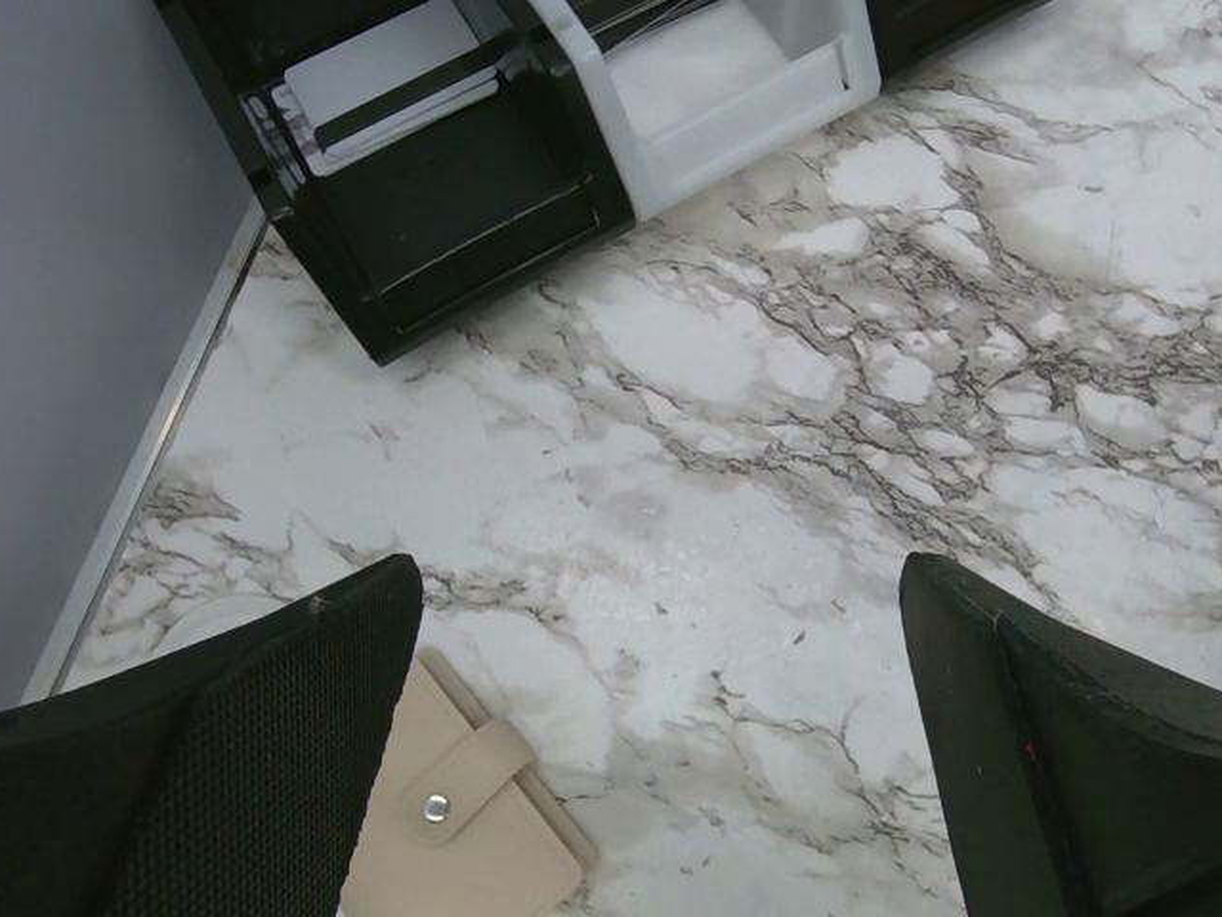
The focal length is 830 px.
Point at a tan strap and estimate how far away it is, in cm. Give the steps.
Position in the image: (453, 788)
Endpoints: (443, 759), (485, 803)
Span in the image = sqrt((485 - 443)^2 + (803 - 759)^2) = 61 px
Physical span: about 2.2 cm
Depth = focal length * physical span / span in the image = 830 * 2.2 / 61 = 29.9 cm
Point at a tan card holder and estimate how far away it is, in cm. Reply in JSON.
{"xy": [476, 849], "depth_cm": 28.9}
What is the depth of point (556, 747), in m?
0.315
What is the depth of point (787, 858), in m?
0.305
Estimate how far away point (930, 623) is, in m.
0.133
